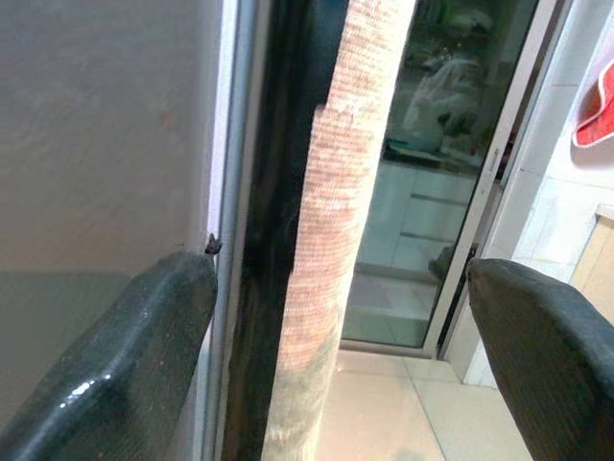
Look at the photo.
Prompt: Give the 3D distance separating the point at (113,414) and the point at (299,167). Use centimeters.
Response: roughly 6.0 cm

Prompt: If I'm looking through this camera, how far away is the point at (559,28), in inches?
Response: roughly 42.7 in

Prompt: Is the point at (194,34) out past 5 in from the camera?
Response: nope

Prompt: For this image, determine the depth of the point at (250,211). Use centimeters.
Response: roughly 9.1 cm

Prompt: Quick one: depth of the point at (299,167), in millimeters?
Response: roughly 92 mm

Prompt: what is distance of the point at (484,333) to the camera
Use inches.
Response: roughly 3.6 in

